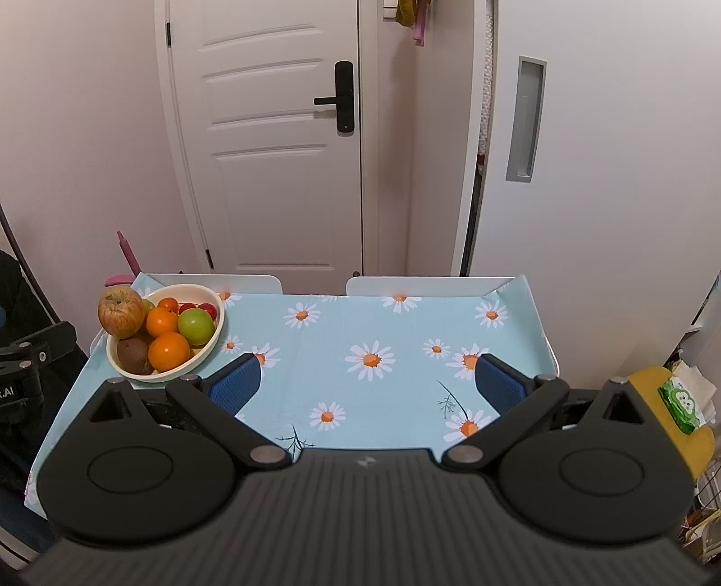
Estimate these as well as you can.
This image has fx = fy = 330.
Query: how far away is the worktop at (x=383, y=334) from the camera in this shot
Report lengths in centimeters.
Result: Somewhere near 46.5 centimeters.
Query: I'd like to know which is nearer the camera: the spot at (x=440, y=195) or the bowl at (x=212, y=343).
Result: The nearer one is the bowl at (x=212, y=343).
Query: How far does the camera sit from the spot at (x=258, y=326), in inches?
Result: About 18.7 inches from the camera.
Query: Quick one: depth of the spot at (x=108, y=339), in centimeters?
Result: 39.2 centimeters from the camera.
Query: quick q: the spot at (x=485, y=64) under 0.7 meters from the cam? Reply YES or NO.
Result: YES.
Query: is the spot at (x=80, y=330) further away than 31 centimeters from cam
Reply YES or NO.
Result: YES.
